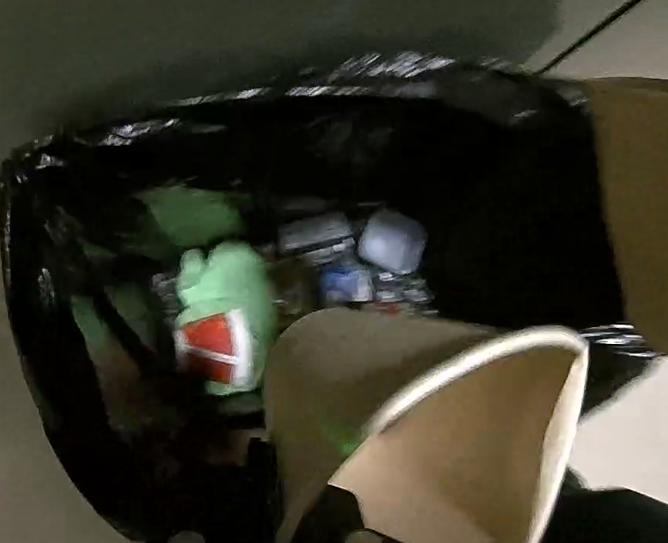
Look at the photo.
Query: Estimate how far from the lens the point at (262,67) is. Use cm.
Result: 22 cm
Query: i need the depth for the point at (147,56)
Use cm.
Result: 18 cm
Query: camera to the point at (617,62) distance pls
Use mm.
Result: 313 mm
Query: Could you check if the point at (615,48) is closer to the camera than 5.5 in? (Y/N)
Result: N
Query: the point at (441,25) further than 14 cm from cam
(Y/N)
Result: Y
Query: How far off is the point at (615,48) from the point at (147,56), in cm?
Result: 32 cm
